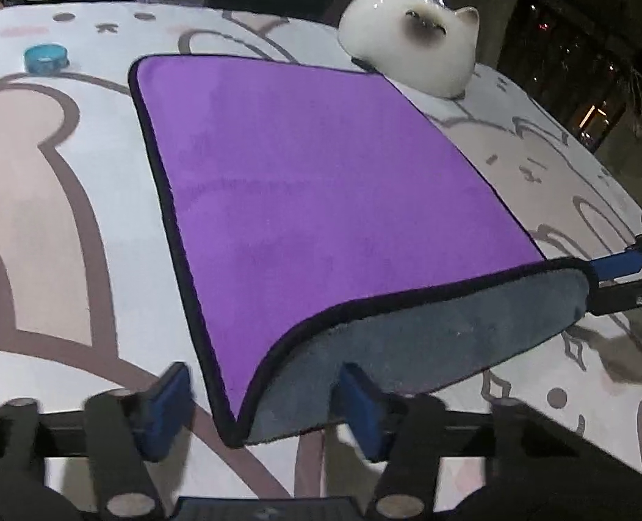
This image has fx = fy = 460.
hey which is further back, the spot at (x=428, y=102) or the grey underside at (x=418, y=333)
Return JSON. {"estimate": "spot at (x=428, y=102)"}
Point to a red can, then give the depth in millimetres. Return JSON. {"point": null, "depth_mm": null}
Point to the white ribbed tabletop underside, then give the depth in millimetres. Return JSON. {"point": null, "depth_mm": null}
